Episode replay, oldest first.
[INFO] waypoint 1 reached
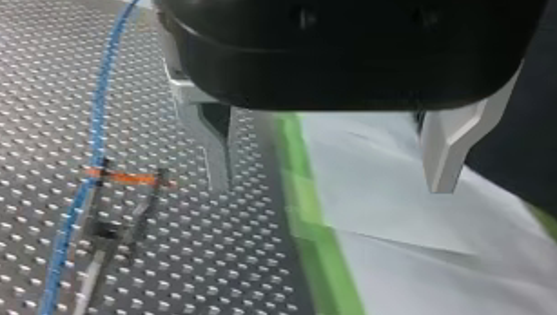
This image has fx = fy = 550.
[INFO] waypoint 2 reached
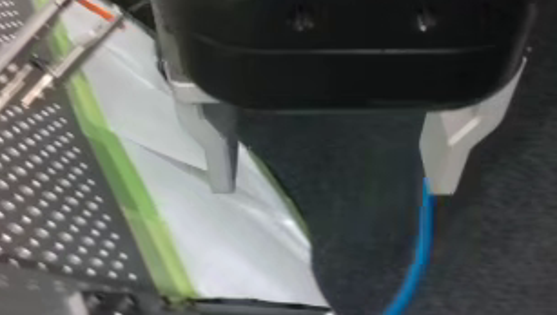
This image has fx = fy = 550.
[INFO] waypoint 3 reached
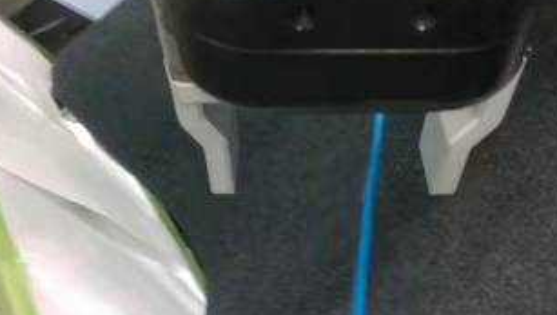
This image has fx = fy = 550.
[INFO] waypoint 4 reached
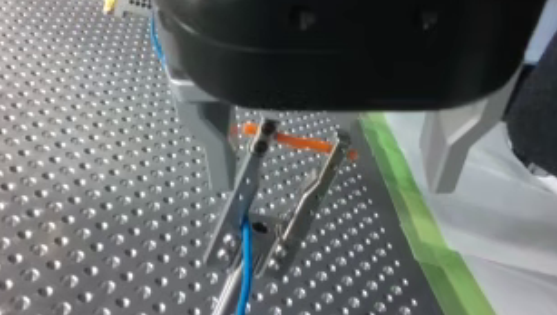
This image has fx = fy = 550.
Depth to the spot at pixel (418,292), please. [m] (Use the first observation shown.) 0.551 metres
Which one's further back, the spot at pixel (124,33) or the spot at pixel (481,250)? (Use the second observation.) The spot at pixel (124,33)
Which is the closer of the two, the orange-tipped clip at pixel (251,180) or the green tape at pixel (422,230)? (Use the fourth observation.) The orange-tipped clip
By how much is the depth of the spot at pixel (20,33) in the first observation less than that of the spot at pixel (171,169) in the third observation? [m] 0.246 metres
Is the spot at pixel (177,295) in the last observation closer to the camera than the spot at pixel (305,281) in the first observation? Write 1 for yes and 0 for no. 1
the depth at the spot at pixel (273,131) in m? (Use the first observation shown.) 0.699 metres
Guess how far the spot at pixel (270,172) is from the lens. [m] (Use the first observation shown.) 0.619 metres
